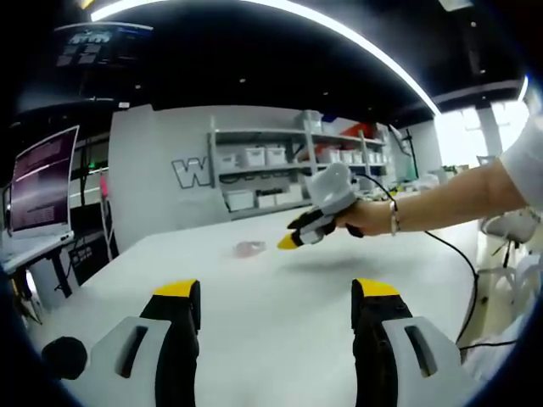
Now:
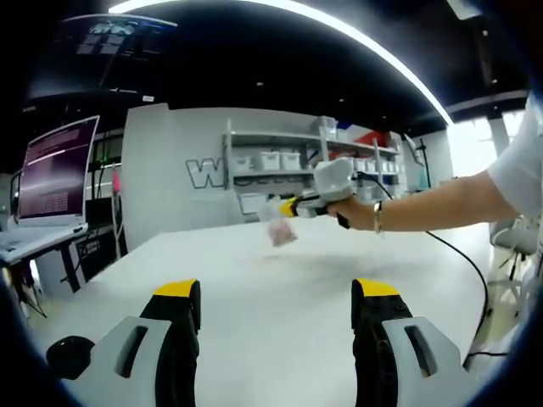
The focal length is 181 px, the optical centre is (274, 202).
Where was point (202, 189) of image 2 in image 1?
[189, 189]
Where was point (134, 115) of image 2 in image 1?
[119, 118]
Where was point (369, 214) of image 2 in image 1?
moved
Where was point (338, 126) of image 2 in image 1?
[323, 119]
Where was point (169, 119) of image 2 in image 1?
[153, 121]
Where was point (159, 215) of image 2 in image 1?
[148, 217]
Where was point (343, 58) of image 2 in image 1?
[326, 52]
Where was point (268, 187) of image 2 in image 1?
[255, 183]
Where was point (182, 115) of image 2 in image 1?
[166, 116]
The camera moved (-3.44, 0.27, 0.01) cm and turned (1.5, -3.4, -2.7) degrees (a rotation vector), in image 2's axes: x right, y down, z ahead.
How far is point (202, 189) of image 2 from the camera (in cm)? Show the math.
In image 1: (189, 189)
Lens distortion: too large to triangulate
Estimated depth: about 267.8 cm
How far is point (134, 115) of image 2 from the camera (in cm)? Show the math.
In image 1: (119, 118)
Lens distortion: too large to triangulate
Estimated depth: about 201.5 cm
